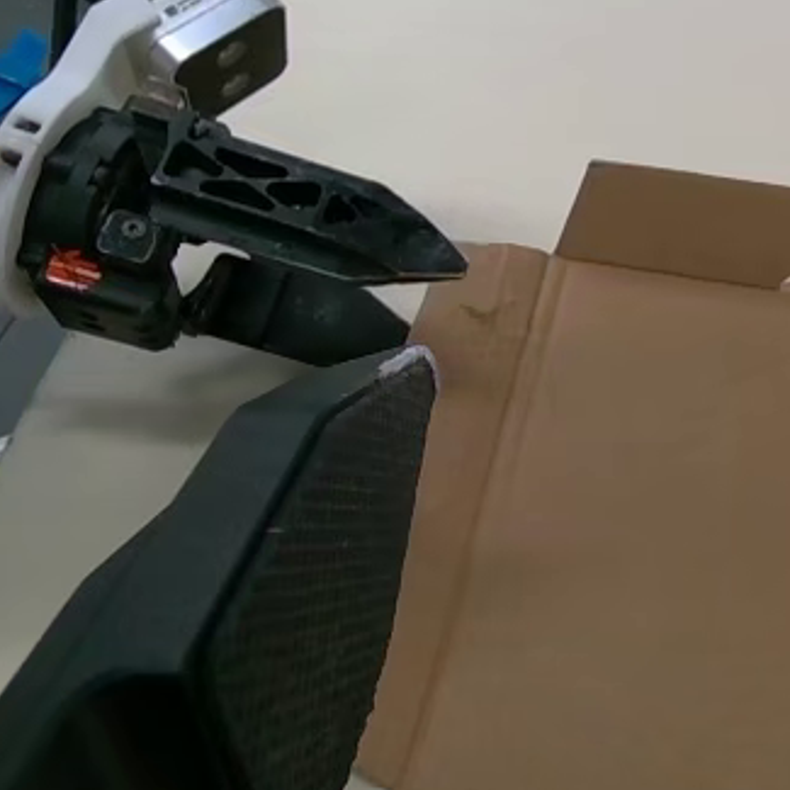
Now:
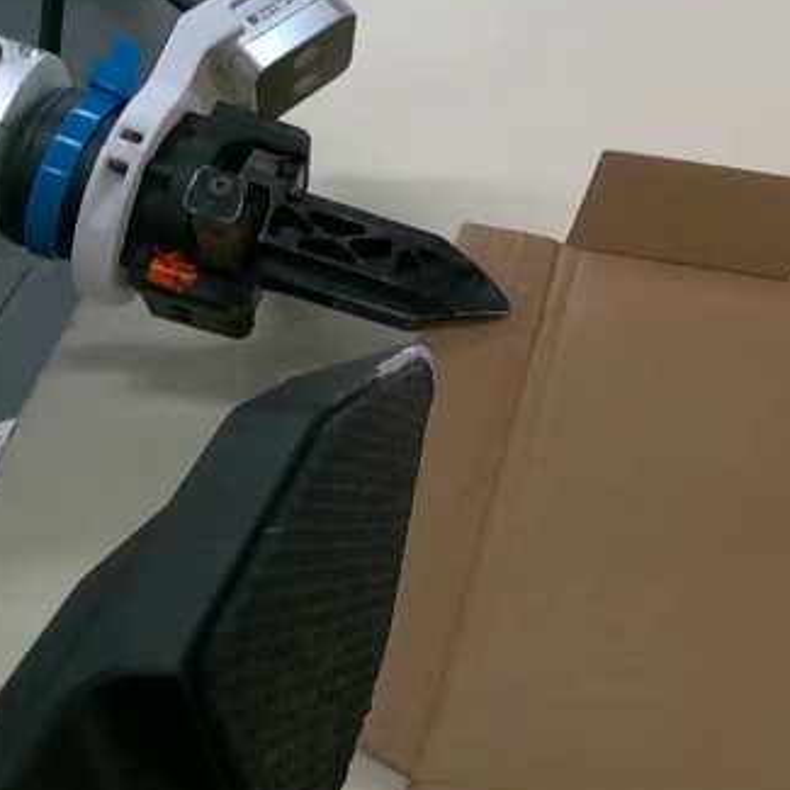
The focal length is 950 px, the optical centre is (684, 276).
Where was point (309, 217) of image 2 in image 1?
moved
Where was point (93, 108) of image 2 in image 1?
moved
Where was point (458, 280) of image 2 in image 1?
moved
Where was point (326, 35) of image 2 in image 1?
moved
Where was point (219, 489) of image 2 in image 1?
on the gripper
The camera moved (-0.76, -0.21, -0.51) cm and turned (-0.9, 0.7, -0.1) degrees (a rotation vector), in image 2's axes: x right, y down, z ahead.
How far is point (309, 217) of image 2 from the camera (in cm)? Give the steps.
Match in image 1: it moved, so can't triangulate
Depth ≈ 27.6 cm
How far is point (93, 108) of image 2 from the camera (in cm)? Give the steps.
Match in image 1: it moved, so can't triangulate
Depth ≈ 26.6 cm
